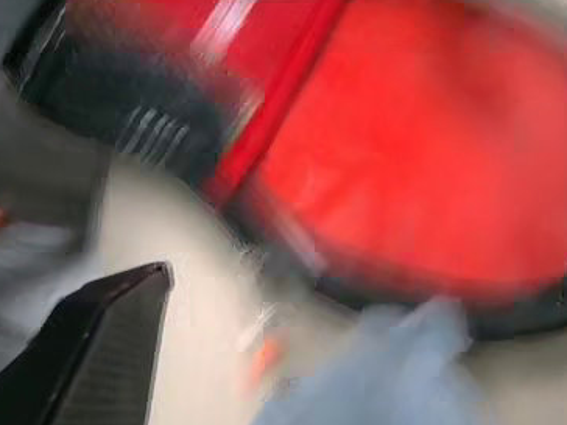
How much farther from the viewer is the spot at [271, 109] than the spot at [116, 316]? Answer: 169 millimetres
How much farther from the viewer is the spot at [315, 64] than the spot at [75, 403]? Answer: 189 millimetres
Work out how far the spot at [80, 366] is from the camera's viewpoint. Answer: 68 millimetres
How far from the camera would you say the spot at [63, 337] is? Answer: 72 millimetres
